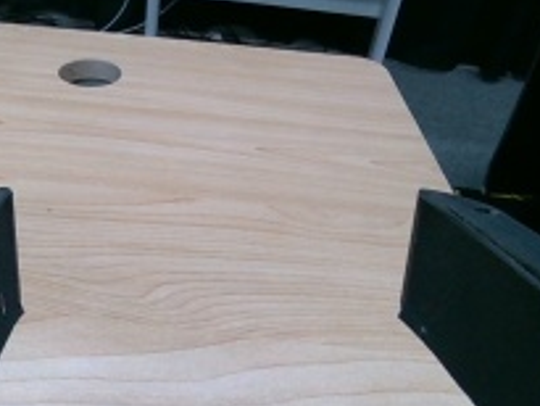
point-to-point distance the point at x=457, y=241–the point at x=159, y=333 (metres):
0.183
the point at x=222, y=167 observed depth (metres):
0.359
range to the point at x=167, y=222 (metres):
0.308
